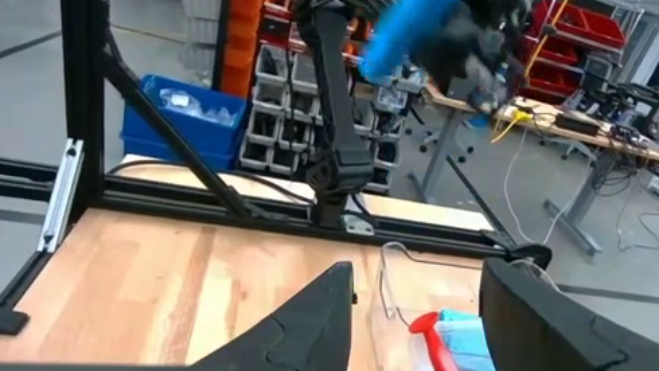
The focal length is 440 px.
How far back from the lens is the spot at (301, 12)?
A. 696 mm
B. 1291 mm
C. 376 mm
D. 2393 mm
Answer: A
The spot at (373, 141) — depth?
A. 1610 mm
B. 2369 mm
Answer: B
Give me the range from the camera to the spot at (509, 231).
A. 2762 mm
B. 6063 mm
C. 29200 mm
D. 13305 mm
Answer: A
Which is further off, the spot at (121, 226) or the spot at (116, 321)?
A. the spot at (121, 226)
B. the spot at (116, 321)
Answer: A
